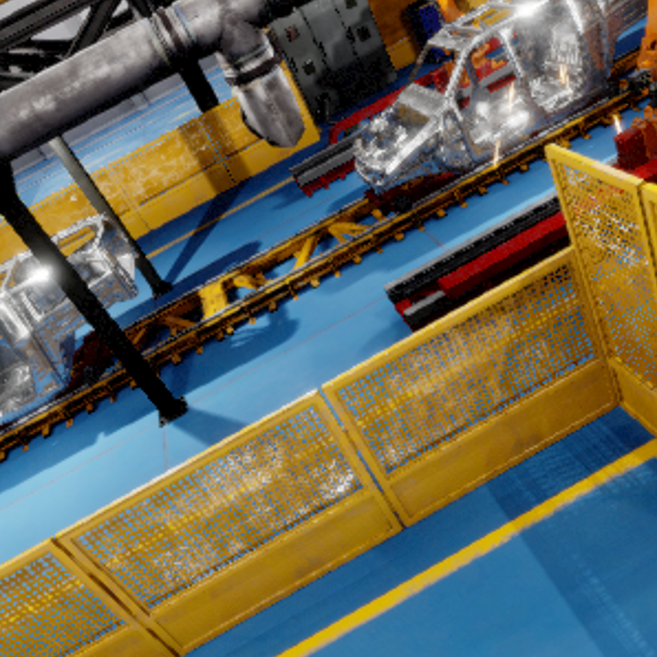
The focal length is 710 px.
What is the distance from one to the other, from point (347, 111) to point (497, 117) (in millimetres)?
6099

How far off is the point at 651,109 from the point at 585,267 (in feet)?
12.8

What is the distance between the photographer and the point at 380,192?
9.59 meters

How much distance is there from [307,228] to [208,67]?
21238 millimetres

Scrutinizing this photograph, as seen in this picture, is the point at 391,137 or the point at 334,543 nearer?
the point at 334,543

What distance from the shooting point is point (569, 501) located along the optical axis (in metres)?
4.90

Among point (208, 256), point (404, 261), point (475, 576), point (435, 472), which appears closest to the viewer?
point (475, 576)

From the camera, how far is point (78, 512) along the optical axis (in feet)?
25.5

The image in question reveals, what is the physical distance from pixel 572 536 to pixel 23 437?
753 cm

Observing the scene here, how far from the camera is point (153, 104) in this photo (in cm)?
2913

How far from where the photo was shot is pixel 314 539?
208 inches

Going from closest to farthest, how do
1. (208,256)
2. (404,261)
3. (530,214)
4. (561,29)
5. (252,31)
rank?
(252,31) < (530,214) < (404,261) < (561,29) < (208,256)

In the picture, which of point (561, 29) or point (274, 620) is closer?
point (274, 620)

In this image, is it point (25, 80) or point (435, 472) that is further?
point (25, 80)

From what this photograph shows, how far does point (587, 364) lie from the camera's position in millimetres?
5188

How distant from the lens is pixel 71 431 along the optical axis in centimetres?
940

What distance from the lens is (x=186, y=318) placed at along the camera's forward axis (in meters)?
10.7

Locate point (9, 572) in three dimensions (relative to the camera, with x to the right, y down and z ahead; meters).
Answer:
(-2.07, 1.62, 4.76)

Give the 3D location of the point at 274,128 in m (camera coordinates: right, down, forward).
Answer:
(-0.47, -1.87, 6.89)

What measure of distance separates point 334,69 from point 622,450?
12.8 metres

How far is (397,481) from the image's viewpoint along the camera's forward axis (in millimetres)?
5236

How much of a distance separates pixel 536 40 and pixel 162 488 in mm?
8938

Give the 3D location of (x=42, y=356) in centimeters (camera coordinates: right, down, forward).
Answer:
(-346, 37, 904)
